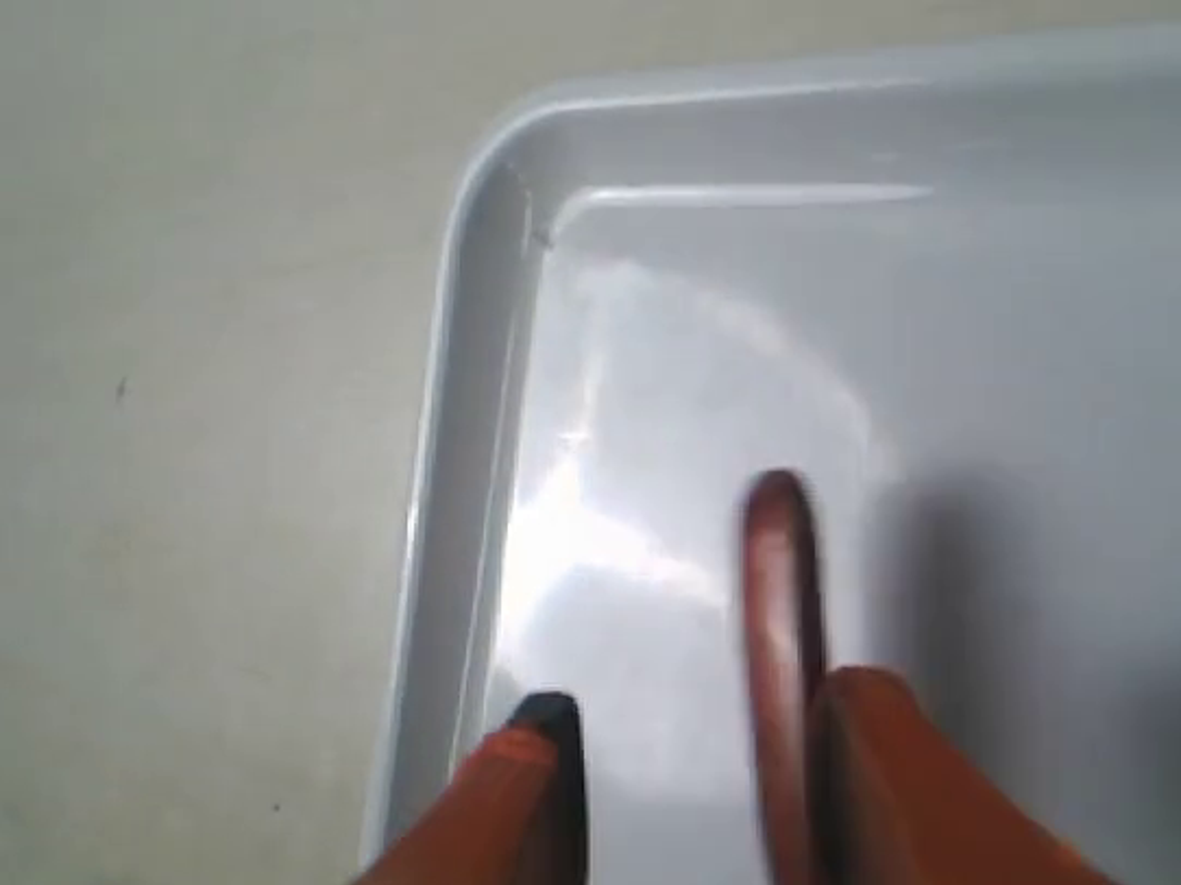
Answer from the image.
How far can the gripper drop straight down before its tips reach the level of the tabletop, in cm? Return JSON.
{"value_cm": 4.7}

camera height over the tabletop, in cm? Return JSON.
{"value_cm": 14.7}

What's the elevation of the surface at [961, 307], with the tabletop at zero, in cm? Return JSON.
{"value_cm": 0.0}

